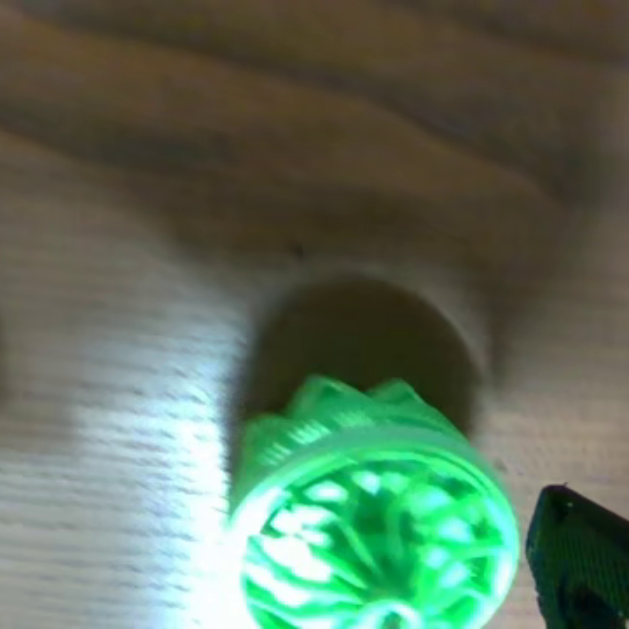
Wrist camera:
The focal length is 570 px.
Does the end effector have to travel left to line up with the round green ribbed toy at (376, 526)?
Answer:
no
